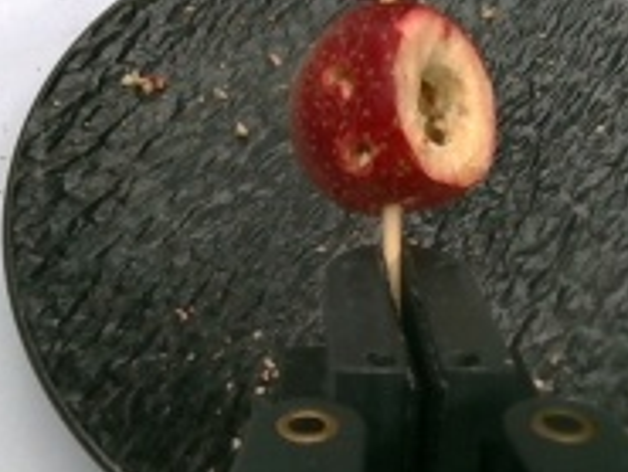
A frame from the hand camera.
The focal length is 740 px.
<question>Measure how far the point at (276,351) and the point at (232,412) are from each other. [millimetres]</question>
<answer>about 20 mm</answer>
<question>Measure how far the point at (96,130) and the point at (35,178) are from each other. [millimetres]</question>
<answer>about 23 mm</answer>
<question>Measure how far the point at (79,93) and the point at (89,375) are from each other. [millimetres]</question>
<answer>about 84 mm</answer>
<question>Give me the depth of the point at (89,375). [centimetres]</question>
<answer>about 16.8 cm</answer>
